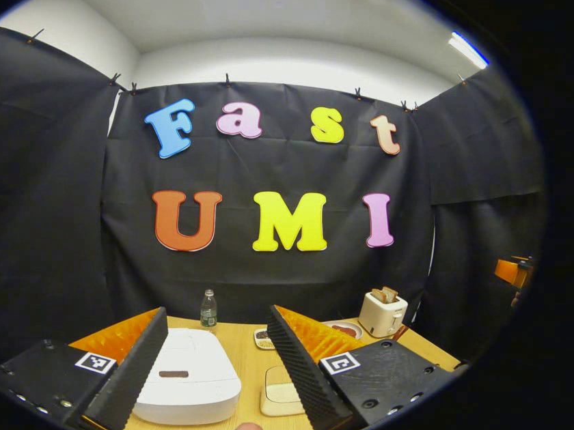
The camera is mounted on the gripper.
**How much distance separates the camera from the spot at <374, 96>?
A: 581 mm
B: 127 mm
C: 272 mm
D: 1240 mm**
D

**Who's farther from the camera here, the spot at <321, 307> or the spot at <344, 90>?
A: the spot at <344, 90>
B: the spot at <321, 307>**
A

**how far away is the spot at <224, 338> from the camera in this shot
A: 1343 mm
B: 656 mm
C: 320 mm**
B

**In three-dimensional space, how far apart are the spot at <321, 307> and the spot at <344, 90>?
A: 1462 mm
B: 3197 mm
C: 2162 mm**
A

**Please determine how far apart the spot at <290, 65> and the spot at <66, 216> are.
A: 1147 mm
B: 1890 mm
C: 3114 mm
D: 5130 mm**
B

